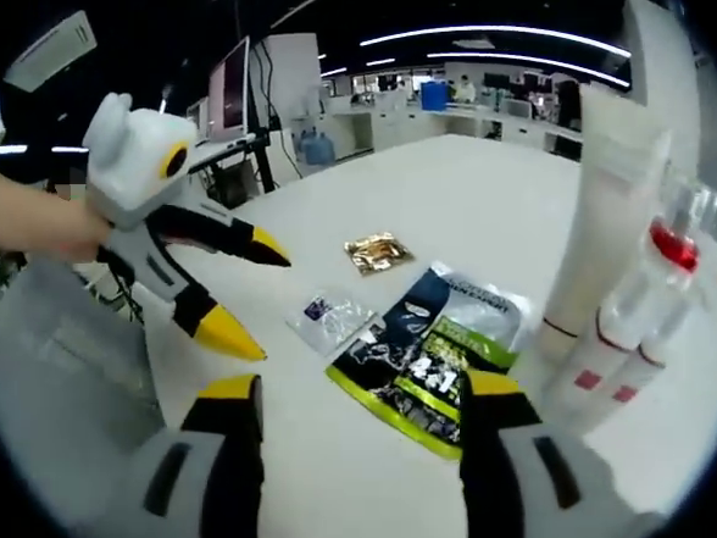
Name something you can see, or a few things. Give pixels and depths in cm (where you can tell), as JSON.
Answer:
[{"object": "clear sachet", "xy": [329, 316]}, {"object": "tall white tube", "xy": [600, 215]}, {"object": "gold sachet", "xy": [378, 253], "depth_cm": 29.3}]

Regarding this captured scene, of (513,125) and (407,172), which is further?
(513,125)

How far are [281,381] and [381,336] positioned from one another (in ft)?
0.281

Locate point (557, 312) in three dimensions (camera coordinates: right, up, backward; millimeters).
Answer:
(136, -31, -134)

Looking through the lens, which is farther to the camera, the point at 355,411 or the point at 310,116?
the point at 310,116

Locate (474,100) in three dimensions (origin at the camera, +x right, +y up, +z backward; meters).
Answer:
(2.261, 3.249, -3.795)

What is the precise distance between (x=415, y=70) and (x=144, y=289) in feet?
19.041

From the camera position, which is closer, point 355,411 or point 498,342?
point 355,411

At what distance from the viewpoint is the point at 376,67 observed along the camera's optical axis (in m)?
4.214

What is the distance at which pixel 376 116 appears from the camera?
8.422 ft

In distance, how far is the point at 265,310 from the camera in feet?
0.783

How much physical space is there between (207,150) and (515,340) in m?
0.661

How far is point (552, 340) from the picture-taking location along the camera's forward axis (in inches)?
5.59

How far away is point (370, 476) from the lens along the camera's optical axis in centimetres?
11.4

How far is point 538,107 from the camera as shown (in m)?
2.612

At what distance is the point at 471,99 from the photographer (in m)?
3.781

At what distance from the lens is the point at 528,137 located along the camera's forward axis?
5.103 feet

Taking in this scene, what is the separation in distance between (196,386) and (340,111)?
11.971 ft
